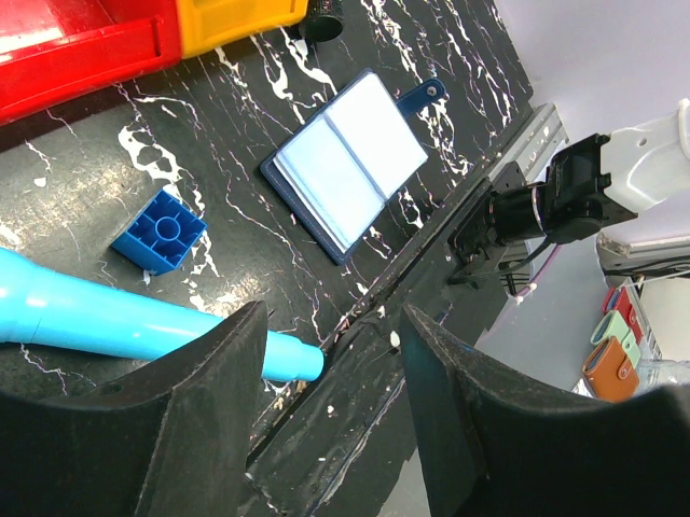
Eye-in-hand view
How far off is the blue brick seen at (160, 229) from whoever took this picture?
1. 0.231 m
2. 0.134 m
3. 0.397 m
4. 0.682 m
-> 1. 0.231 m
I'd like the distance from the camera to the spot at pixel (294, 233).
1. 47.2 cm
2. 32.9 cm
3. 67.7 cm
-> 2. 32.9 cm
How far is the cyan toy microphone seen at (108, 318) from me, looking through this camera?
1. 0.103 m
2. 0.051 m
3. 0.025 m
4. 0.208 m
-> 4. 0.208 m
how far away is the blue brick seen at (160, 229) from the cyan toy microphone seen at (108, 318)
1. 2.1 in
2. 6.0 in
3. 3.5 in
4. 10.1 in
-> 1. 2.1 in
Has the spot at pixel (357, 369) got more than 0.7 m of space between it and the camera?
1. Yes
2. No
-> 2. No
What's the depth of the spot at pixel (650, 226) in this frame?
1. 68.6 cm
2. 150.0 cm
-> 1. 68.6 cm
